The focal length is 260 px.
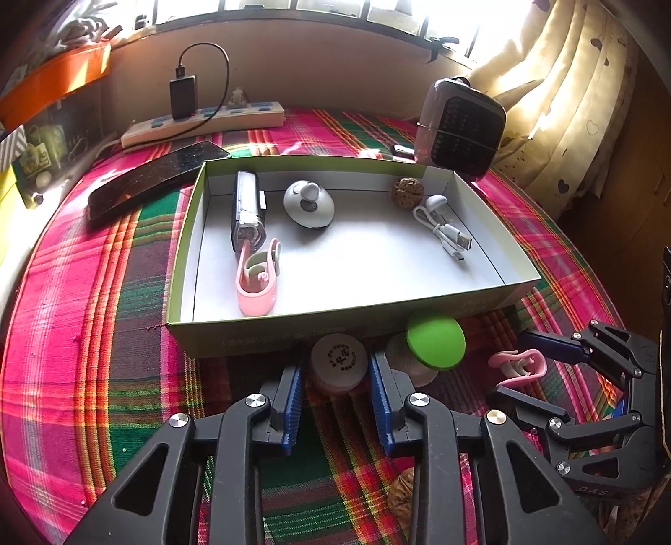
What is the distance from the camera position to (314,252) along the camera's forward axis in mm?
171

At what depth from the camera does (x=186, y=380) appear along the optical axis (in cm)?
10.8

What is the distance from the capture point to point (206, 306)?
0.434 feet

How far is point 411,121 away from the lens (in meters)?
0.486

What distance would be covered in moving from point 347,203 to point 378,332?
124mm

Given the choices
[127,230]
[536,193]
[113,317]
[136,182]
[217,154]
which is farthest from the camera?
[536,193]

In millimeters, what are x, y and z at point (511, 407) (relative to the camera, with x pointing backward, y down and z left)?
(-109, 69, -99)

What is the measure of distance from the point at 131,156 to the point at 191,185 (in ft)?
0.558

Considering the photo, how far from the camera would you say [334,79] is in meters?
0.395

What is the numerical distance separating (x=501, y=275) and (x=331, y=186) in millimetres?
170

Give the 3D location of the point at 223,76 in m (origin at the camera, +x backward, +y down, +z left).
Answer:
(-0.332, -0.393, 0.211)

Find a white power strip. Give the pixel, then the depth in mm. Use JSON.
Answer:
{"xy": [207, 128], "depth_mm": 282}

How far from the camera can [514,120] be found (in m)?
0.451

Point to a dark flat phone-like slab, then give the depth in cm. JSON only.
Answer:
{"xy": [151, 180], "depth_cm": 18.5}

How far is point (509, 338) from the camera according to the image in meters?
0.159

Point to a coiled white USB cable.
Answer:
(445, 231)

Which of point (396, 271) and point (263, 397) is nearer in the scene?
point (263, 397)

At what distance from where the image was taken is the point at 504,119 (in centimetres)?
22.8

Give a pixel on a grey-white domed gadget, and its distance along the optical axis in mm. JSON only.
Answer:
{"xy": [309, 204], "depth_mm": 174}

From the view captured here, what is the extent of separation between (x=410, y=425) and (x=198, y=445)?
0.067m

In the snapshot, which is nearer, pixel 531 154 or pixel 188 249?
pixel 188 249
